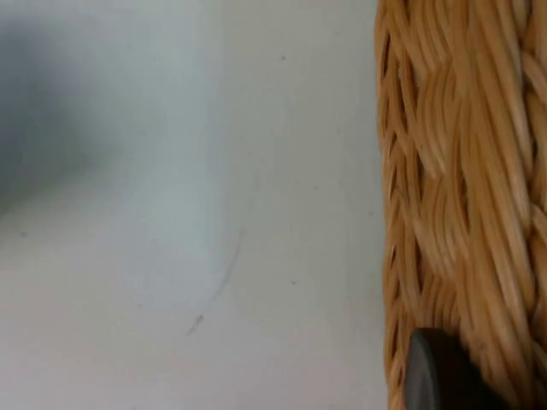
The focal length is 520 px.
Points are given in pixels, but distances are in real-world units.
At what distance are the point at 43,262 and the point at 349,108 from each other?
4.67 inches

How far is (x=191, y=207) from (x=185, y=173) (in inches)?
0.46

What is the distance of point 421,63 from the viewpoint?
0.13m

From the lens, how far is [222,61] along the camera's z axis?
0.601 ft

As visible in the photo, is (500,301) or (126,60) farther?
(126,60)

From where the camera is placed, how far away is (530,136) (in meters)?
0.10

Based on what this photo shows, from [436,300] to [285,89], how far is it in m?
0.10

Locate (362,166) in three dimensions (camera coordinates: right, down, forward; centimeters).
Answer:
(3.3, -1.8, 19.8)

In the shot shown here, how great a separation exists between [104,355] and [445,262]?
0.357 ft

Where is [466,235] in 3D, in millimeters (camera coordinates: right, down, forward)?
(38, 4, 106)

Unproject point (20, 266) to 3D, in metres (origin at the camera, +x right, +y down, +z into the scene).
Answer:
(-0.077, 0.016, 0.159)

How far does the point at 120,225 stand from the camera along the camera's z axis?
169 mm

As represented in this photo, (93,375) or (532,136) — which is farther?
(93,375)

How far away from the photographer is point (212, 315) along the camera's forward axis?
177mm

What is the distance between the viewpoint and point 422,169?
0.446 ft

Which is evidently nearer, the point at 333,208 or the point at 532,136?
the point at 532,136

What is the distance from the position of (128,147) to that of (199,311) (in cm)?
5.9

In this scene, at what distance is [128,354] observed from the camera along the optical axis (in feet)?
0.55

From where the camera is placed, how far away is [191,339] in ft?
0.57

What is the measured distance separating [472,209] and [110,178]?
0.11 metres

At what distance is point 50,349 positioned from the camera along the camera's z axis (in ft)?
0.53
